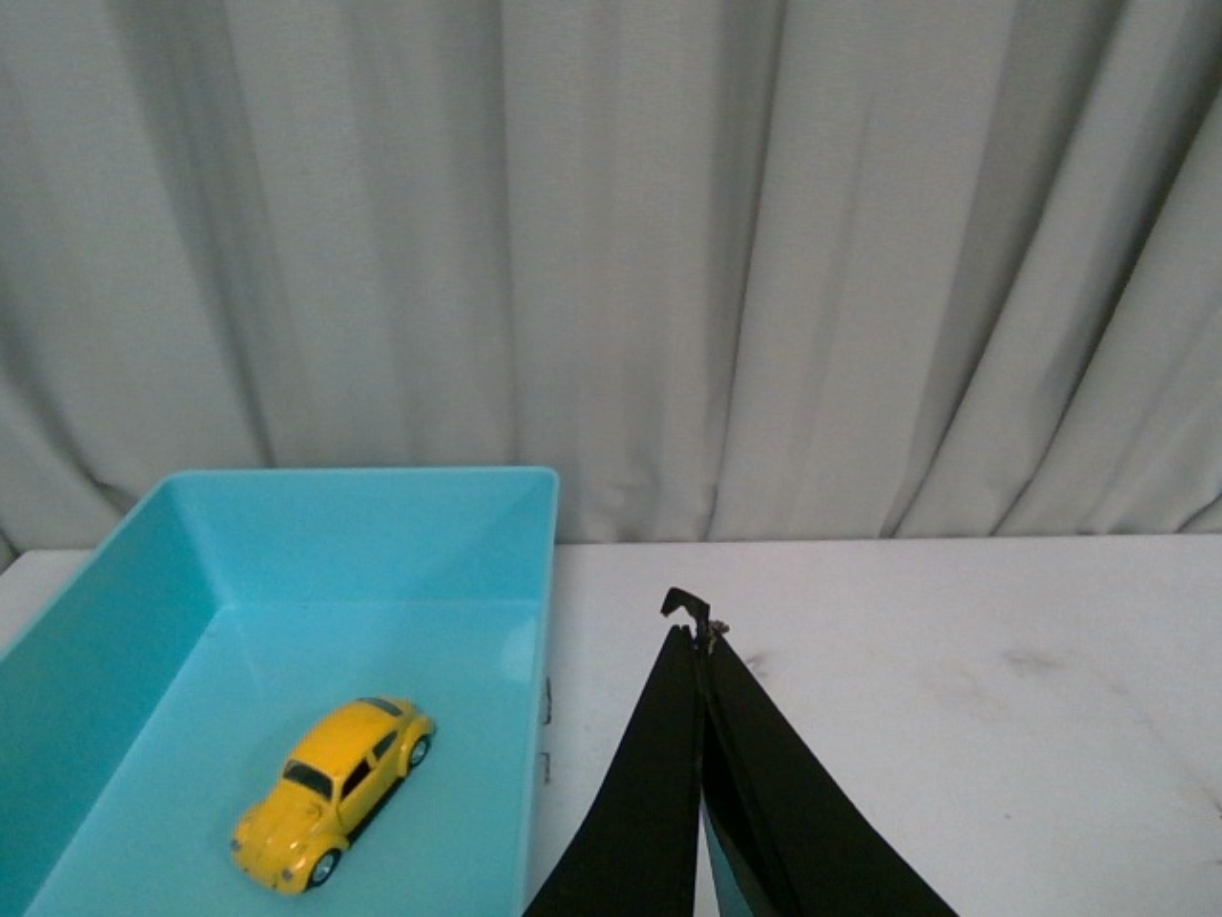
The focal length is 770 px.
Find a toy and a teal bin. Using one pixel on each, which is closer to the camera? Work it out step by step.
Toy: pixel (291, 841), depth ≈ 32.5 cm
Teal bin: pixel (256, 600), depth ≈ 50.1 cm
Compare the depths: 32.5 < 50.1
Closer: toy
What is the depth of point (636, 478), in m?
0.517
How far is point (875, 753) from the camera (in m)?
0.416
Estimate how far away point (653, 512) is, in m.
0.539
